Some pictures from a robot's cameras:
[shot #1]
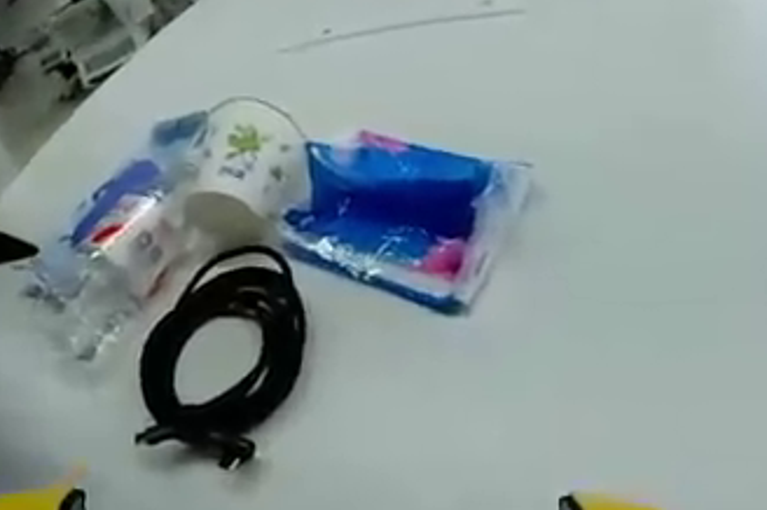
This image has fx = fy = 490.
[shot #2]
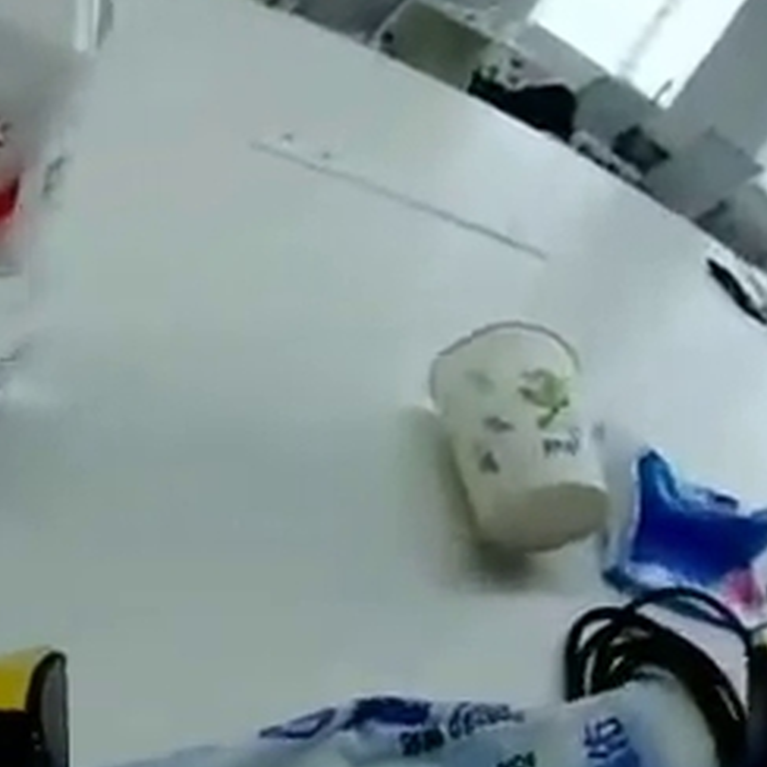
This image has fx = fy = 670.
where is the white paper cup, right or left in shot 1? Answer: Left
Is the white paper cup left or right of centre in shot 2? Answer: Right
